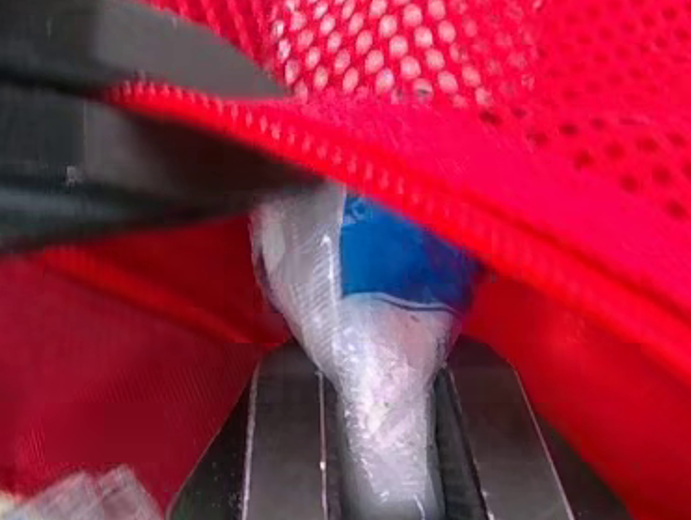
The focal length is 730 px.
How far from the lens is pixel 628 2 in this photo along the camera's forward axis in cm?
11.5

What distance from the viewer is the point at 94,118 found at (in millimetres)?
60

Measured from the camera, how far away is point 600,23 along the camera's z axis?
11.3cm

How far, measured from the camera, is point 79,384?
0.117 meters

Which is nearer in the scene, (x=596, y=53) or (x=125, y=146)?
(x=125, y=146)

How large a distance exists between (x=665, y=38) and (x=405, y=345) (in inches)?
2.85

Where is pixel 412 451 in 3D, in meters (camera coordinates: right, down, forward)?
(0.006, 0.018, 0.069)

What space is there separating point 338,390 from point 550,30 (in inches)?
2.67

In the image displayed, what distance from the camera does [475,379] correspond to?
73mm

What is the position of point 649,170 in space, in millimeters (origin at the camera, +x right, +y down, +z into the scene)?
(36, -10, 89)

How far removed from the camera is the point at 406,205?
70mm

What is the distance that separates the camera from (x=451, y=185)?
0.070m

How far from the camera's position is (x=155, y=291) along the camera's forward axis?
0.116 meters

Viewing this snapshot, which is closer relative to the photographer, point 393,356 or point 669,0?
point 393,356

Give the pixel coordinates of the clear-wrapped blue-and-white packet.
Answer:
(365, 274)

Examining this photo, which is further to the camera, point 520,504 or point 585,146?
point 585,146
